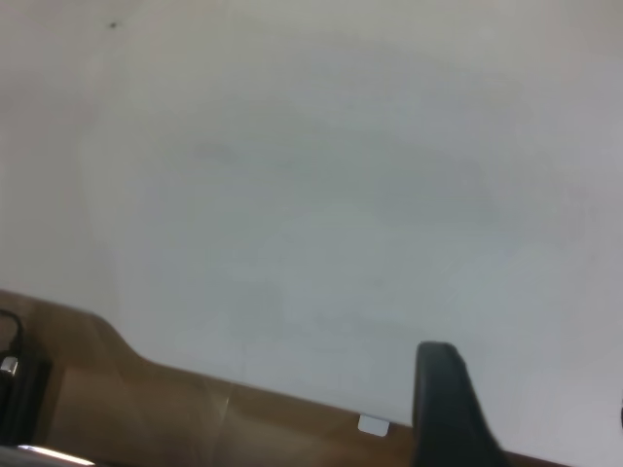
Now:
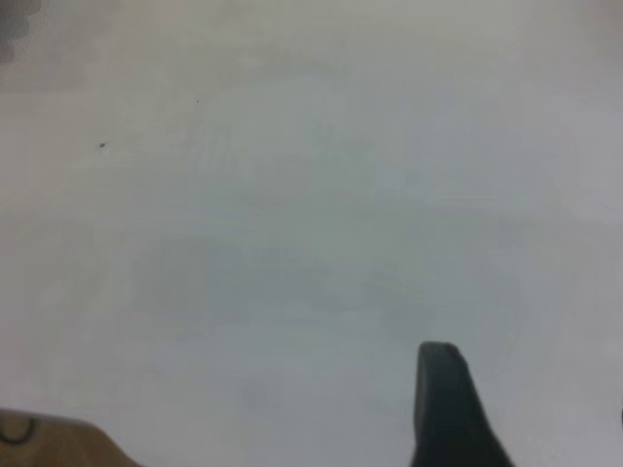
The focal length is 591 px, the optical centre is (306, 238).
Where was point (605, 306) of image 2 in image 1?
[604, 256]
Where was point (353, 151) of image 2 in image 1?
[379, 63]
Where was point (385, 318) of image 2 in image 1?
[389, 246]
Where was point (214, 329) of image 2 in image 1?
[222, 238]
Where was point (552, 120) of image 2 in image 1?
[591, 51]
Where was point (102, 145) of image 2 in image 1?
[113, 25]
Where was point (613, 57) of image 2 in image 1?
out of view
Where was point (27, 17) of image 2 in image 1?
out of view
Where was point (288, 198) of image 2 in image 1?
[306, 110]
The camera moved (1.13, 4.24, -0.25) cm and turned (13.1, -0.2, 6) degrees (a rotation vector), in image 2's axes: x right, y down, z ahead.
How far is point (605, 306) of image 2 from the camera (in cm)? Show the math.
Match in image 1: (604, 256)
Lens distortion: small
Corrected for the turn = (604, 256) rotated by (-13.1, 0.2, -6) degrees = (622, 362)
Disparity in y = 362 - 306 = 56 px
Pixels from centre = 362 - 238 = 124 px
Depth = (focal length · move down - pixels from centre · move ahead) / disparity = (591 · 4.24 - 124 · (-0.25)) / 56 = (2505.84 - (-31)) / 56 = 2536.84 / 56 = 45.3 cm
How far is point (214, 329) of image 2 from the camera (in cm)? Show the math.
Match in image 1: (222, 238)
Lens distortion: small
Corrected for the turn = (222, 238) rotated by (-13.1, 0.2, -6) degrees = (229, 384)
Disparity in y = 384 - 329 = 55 px
Pixels from centre = 384 - 238 = 146 px
Depth = (focal length · move down - pixels from centre · move ahead) / disparity = (591 · 4.24 - 146 · (-0.25)) / 55 = (2505.84 - (-36.5)) / 55 = 2542.34 / 55 = 46.2 cm
